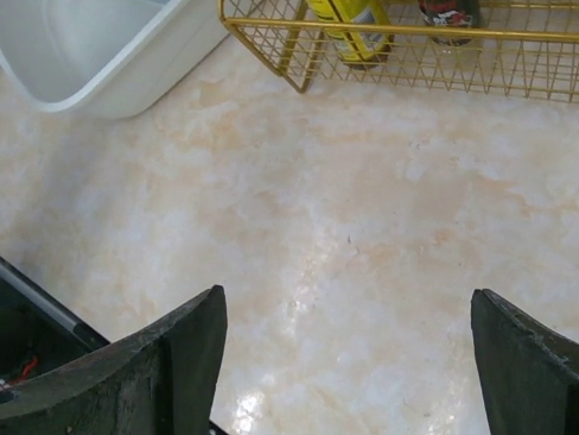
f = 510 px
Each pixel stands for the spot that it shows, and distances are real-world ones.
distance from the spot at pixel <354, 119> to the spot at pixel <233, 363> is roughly 0.219 metres
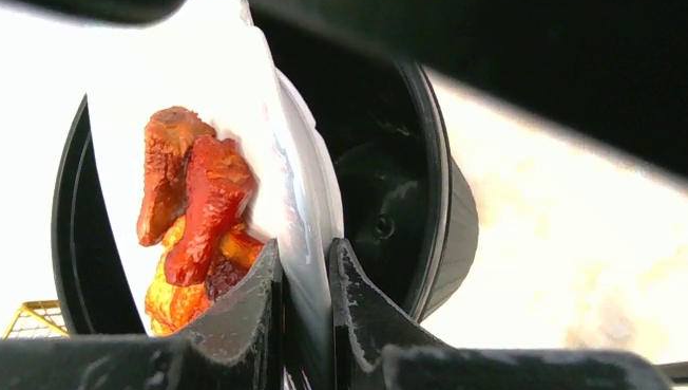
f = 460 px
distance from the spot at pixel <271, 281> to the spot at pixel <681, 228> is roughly 0.388 metres
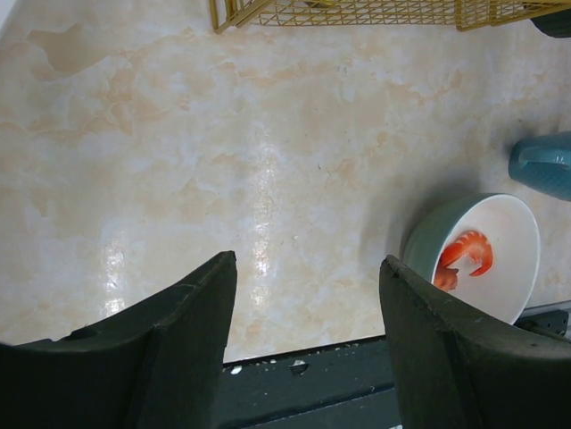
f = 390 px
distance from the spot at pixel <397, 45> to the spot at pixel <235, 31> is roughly 0.157 metres
